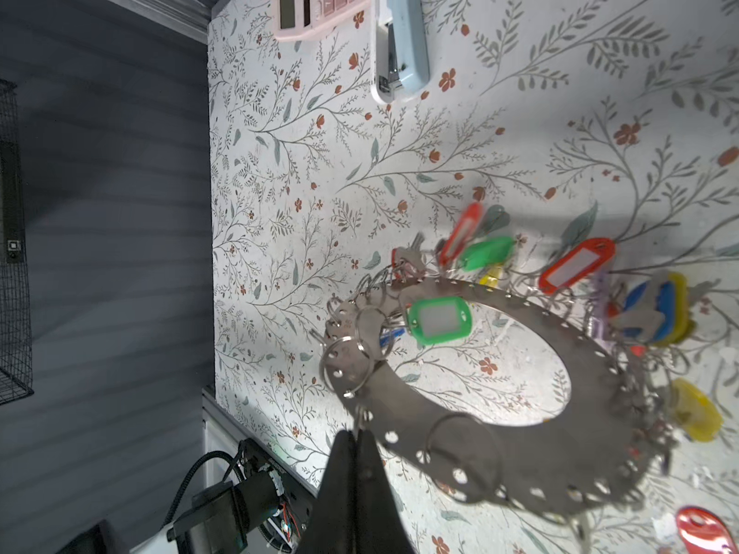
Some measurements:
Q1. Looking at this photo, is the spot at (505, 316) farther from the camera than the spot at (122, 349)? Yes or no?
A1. No

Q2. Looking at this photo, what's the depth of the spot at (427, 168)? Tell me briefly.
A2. About 0.295m from the camera.

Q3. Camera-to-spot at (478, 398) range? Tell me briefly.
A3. Looks like 0.280m.

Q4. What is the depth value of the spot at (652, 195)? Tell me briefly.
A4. Roughly 0.198m from the viewpoint.

